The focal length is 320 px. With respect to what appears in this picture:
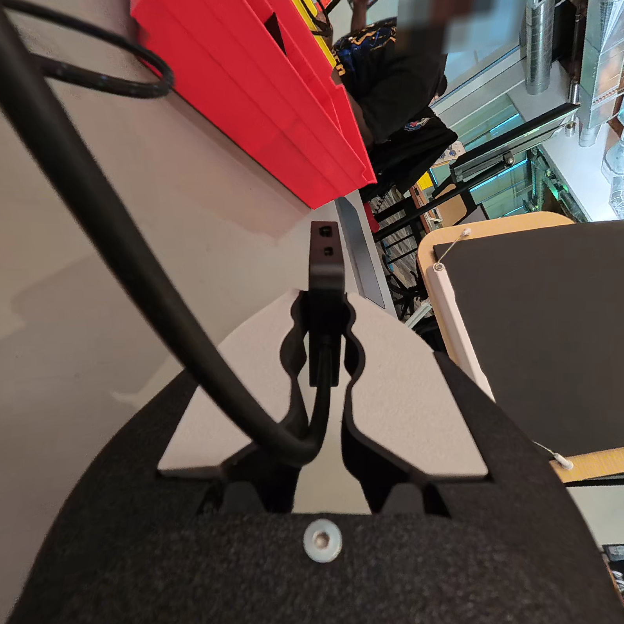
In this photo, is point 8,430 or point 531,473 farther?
point 8,430

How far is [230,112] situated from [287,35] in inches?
8.51

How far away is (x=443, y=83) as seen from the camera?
128.8cm

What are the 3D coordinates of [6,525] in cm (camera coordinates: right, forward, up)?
(-11.0, 11.8, -7.8)

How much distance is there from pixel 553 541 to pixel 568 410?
37.8cm

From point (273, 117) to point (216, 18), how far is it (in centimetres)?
9.3

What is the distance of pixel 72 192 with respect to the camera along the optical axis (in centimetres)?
4.3

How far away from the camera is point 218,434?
6.9cm

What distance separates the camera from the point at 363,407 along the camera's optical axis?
7.5cm

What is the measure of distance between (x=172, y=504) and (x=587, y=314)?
49.4 centimetres

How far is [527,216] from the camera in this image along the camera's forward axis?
451mm

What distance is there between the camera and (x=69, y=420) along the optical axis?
0.14m

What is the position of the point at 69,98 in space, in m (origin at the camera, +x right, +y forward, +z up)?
(-0.153, 0.214, 0.136)

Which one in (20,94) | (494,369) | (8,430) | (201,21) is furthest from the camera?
(494,369)

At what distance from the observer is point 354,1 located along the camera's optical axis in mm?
1281

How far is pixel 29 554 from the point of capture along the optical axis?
119 millimetres

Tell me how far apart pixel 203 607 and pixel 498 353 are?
39.9 centimetres

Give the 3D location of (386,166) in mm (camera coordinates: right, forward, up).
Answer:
(336, 1383, 631)

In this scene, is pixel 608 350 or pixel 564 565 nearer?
pixel 564 565

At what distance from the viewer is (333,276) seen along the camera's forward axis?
0.11 meters

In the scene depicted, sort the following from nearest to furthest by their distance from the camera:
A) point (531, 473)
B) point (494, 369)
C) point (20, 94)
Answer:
point (20, 94) < point (531, 473) < point (494, 369)

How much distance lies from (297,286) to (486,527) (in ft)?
1.05
